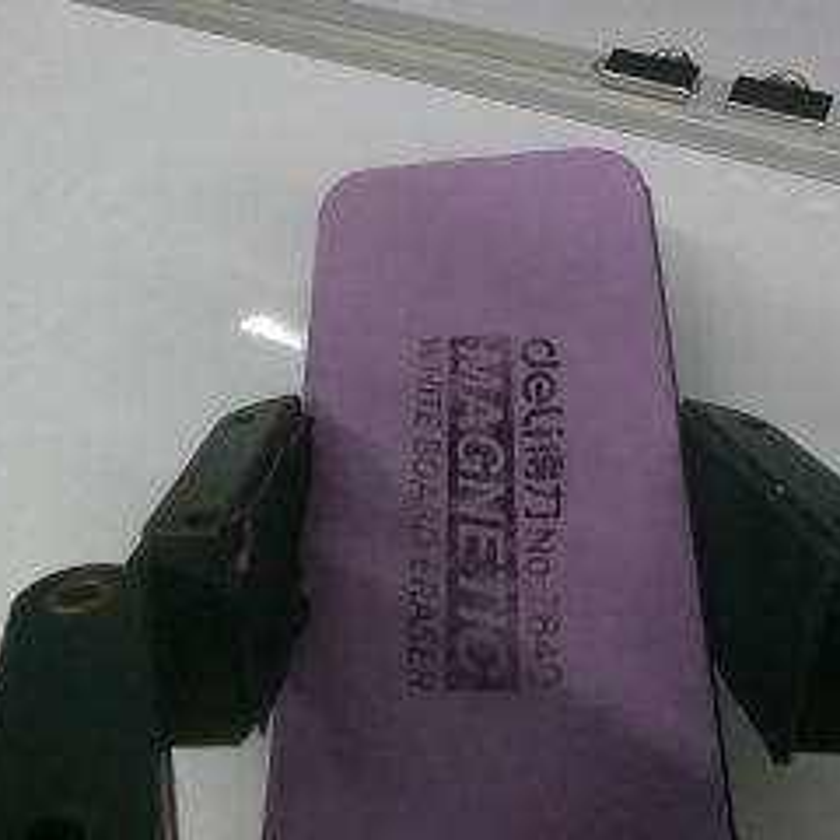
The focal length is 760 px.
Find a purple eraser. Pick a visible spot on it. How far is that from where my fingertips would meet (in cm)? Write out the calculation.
Where the fingertips would meet: pixel (471, 478), depth ≈ 11.2 cm
Purple eraser: pixel (498, 712), depth ≈ 7.8 cm
Forward = object depth - fingertip depth = 7.8 - 11.2 = -3.4 cm
Right of the fingertips ≈ 0.0 cm
Down from the fingertips ≈ 2.2 cm
Total distance = sqrt(forward^2 + right^2 + down^2) = sqrt((-3.4)^2 + 0.0^2 + 2.2^2) = 4.0 cm
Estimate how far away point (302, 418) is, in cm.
9.4
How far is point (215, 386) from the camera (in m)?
0.141
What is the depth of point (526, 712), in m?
0.078
